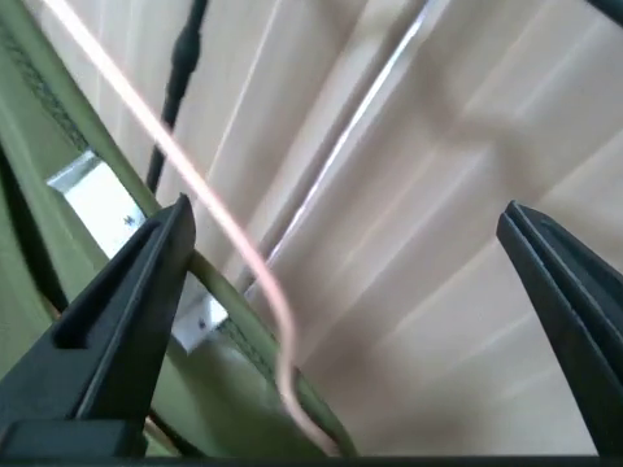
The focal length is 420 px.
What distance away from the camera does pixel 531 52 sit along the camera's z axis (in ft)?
1.508

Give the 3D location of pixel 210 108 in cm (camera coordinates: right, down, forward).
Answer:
(-19.4, -24.2, 81.7)

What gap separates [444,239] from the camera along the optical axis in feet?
2.080

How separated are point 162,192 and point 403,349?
0.675 meters

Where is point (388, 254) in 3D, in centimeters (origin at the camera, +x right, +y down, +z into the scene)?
(13.2, 3.7, 71.1)

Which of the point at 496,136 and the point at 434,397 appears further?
the point at 434,397

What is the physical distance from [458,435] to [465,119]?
62.0 centimetres

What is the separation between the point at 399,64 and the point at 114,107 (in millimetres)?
767

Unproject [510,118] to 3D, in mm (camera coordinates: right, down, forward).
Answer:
(244, -140, 506)

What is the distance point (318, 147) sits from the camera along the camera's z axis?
723mm

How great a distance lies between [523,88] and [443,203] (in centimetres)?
18.6

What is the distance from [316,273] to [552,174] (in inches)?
18.13

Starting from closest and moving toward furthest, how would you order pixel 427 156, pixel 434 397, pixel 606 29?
pixel 606 29 < pixel 427 156 < pixel 434 397

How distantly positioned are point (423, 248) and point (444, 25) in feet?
1.058

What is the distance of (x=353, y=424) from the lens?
1.038 m

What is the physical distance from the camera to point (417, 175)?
0.613 meters

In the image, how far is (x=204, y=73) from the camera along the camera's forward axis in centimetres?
79.0

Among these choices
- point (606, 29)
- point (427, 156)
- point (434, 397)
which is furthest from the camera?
point (434, 397)

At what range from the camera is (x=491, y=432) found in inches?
30.04

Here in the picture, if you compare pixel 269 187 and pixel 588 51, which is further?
pixel 269 187

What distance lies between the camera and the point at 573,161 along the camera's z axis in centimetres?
48.8

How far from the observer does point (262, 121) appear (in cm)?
70.6

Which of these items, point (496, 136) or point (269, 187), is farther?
point (269, 187)
